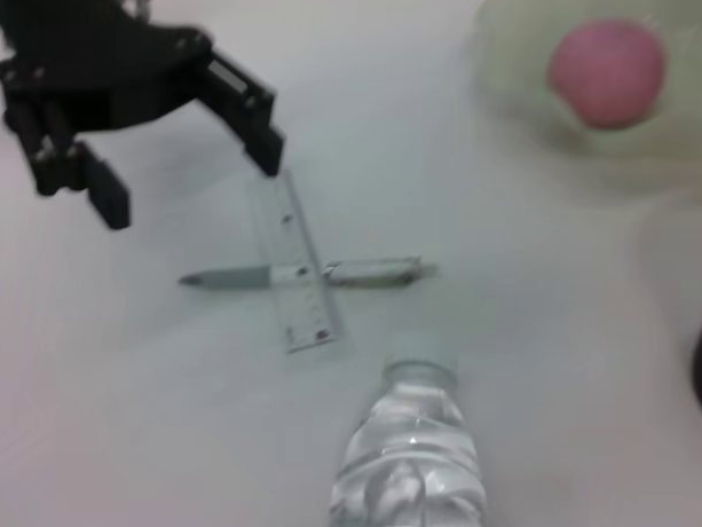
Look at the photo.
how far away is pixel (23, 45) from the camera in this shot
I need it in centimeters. 29.4
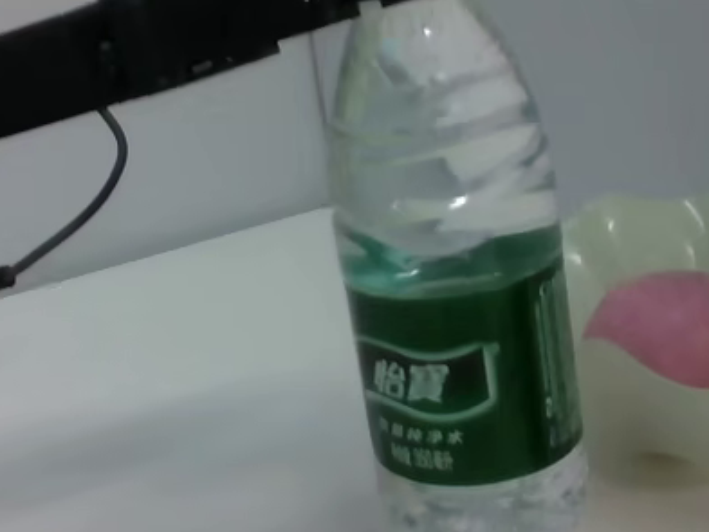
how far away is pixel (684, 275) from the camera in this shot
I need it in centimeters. 40.6
